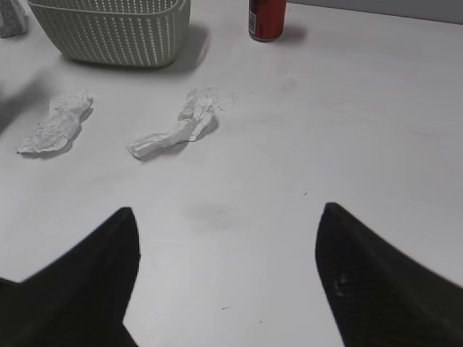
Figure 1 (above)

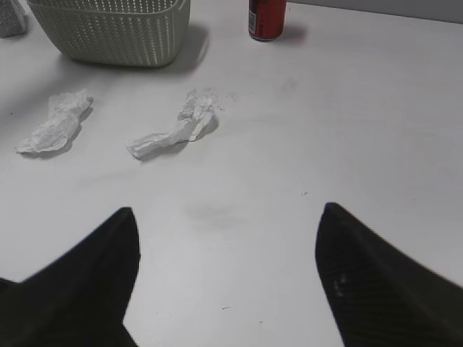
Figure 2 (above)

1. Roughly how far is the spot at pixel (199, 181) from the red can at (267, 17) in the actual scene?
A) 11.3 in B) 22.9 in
A
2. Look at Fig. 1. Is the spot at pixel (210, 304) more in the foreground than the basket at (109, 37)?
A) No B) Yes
B
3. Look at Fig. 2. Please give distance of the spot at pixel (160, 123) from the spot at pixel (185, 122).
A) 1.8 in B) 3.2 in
A
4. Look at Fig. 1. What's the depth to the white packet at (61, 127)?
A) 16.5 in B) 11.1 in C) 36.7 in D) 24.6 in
A
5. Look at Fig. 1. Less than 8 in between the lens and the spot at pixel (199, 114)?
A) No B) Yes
A
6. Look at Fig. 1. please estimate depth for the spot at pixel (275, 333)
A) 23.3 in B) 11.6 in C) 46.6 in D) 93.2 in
B
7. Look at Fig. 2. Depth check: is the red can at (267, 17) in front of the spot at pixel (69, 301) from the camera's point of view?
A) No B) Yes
A
